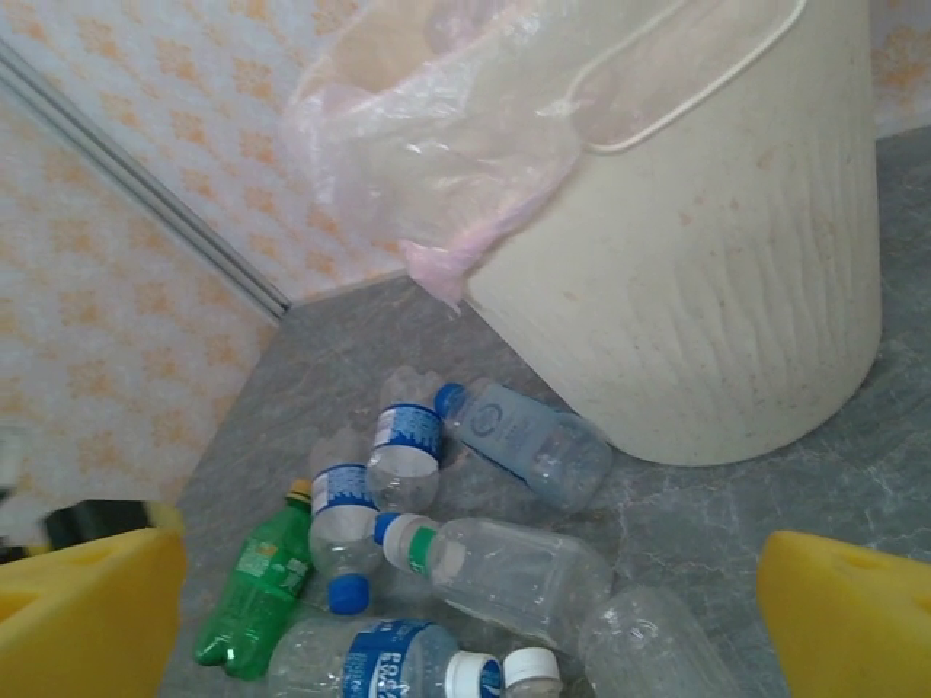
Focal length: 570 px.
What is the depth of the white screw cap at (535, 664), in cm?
31.8
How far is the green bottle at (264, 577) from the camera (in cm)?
47.1
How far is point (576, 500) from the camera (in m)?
0.385
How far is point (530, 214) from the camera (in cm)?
21.3
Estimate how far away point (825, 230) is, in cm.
24.9
